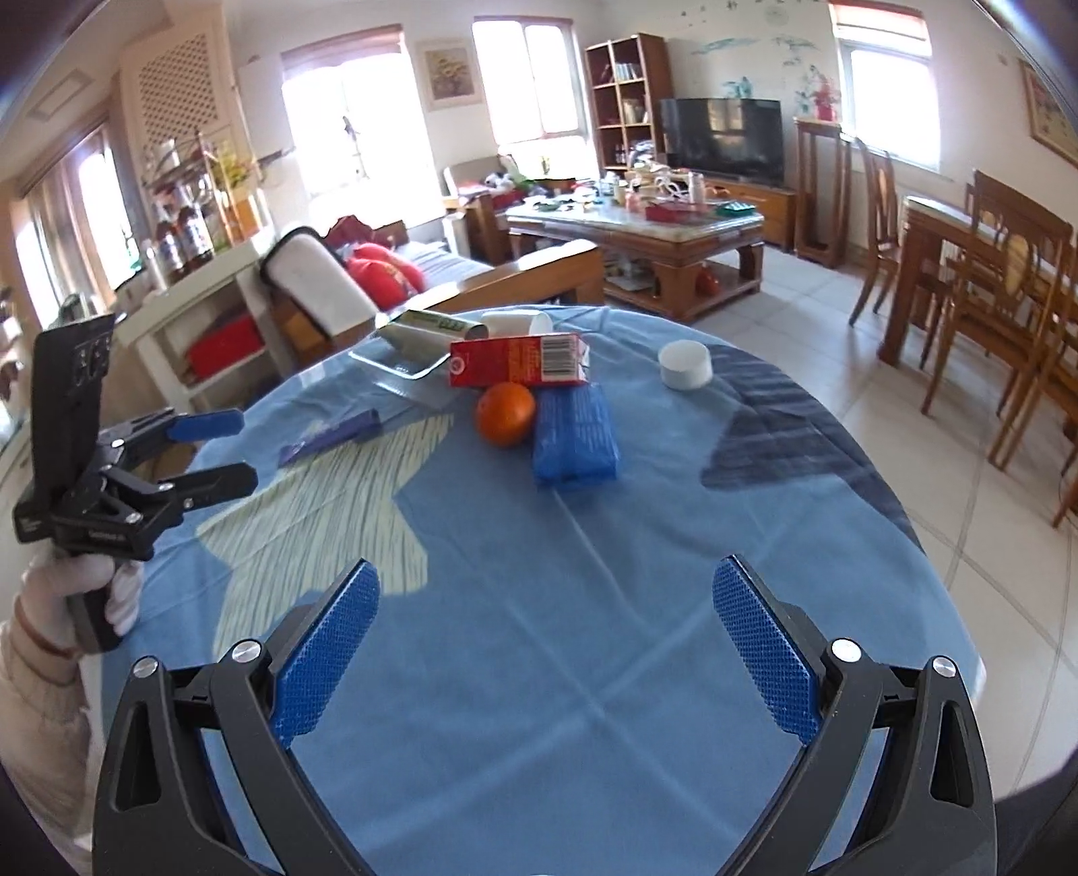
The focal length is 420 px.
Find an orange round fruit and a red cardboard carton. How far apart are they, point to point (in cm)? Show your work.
Orange round fruit: pixel (506, 413), depth ≈ 24.6 cm
Red cardboard carton: pixel (519, 361), depth ≈ 25.4 cm
Difference across the image ≈ 3.4 cm
Depth difference = 25.4 - 24.6 = 0.8 cm
Distance = √(difference across the image² + depth difference²) = √(3.4² + 0.8²) = 3.5 cm
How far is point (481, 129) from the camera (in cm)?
296.4
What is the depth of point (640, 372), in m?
0.287
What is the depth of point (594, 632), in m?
0.161
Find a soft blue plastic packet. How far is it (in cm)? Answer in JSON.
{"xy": [573, 432], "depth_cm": 22.7}
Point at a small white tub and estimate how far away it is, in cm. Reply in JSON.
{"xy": [686, 364], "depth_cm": 26.1}
